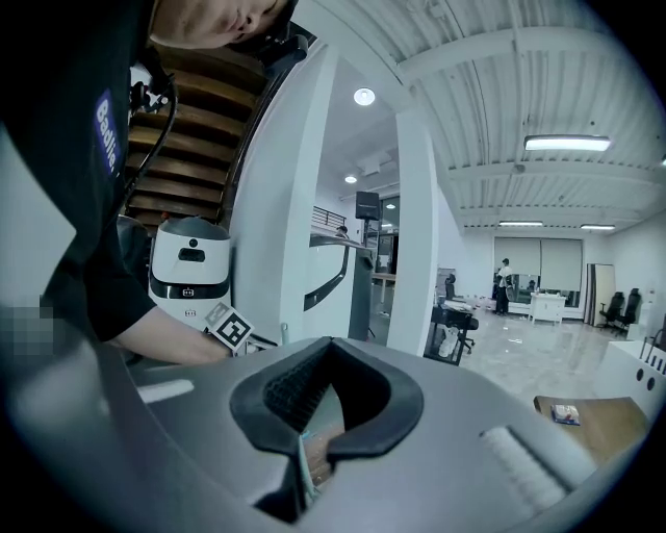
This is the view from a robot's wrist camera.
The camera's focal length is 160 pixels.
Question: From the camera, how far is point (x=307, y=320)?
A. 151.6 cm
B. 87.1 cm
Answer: B

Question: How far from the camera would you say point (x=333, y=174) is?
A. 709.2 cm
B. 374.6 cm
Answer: A

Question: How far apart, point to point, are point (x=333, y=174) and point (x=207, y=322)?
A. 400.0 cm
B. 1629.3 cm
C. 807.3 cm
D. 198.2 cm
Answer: C

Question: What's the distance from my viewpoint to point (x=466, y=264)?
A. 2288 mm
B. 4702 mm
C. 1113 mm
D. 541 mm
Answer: B

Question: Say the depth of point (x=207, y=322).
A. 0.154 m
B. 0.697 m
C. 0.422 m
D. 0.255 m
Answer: D

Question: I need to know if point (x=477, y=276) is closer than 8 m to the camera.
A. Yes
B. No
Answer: A

